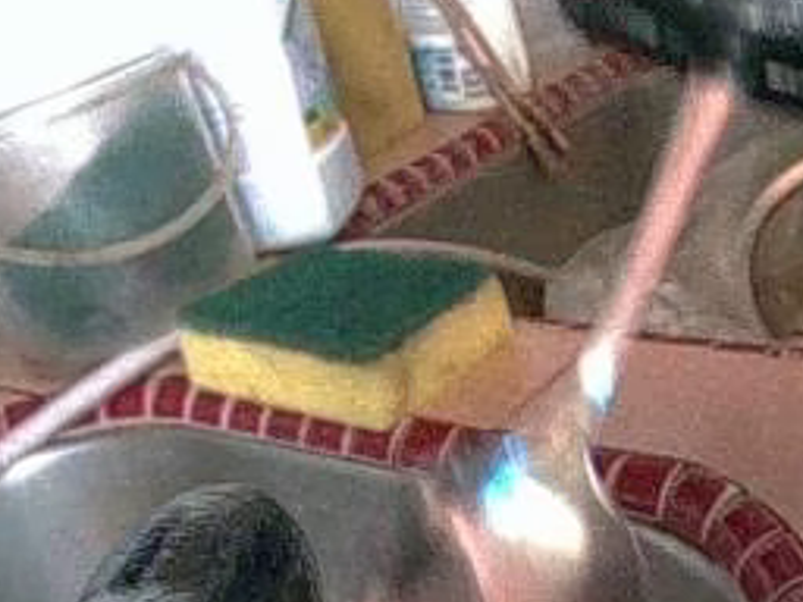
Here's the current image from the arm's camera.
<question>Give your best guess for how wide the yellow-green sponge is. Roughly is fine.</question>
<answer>About 4 inches across.</answer>
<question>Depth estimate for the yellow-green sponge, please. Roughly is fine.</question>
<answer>About 16 inches.</answer>
